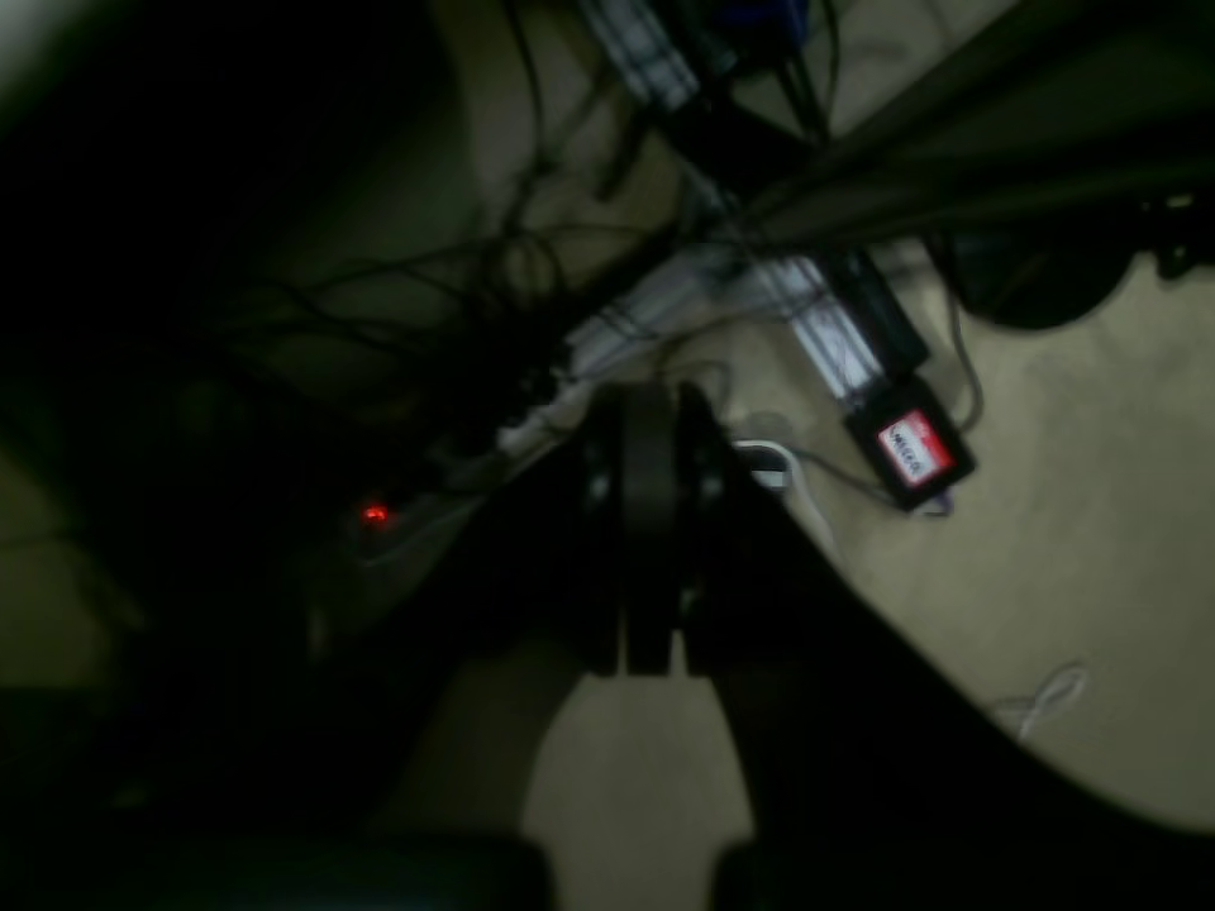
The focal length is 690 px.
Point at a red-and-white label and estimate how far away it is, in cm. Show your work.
Location: (909, 438)
Endpoints: (897, 421), (933, 476)
Size in pixels = √((933 - 897)² + (476 - 421)²) = 66 px
Actual size ≈ 7.2 cm
Depth = focal length · actual size / size in pixels = 690 · 7.2 / 66 = 75.3 cm
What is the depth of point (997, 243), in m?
0.76
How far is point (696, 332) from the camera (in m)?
0.79
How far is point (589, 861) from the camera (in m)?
0.92
